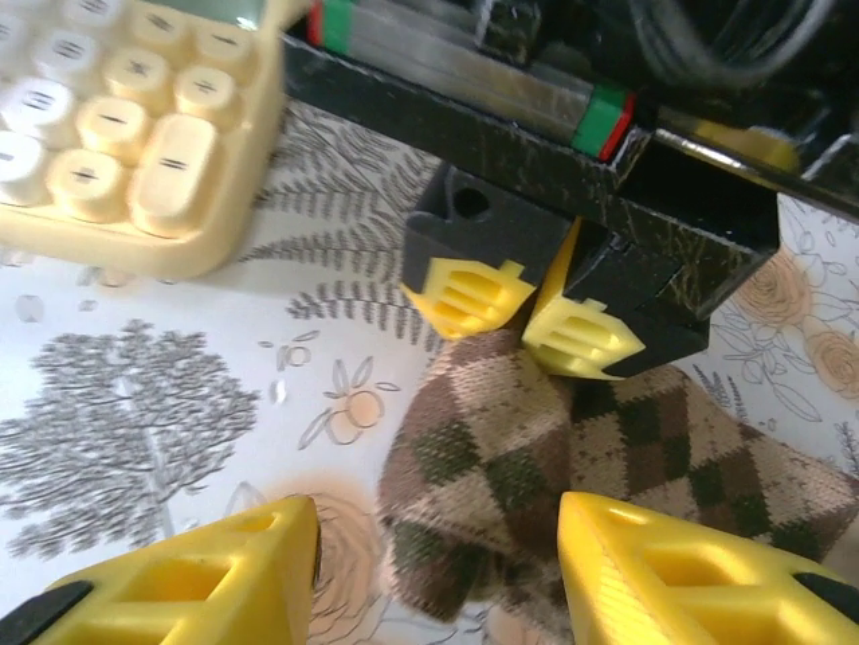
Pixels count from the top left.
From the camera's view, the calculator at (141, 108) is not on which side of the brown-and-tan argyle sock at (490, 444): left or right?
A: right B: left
A
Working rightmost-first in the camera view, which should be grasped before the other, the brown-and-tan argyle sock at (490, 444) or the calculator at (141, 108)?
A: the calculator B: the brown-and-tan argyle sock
B
